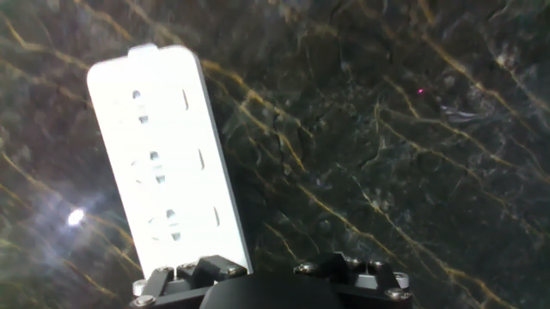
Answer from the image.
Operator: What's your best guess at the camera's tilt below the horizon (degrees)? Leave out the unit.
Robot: 81
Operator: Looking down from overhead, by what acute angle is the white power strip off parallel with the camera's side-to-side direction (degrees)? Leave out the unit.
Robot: 77
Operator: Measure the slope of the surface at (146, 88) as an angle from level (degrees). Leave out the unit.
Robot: 0
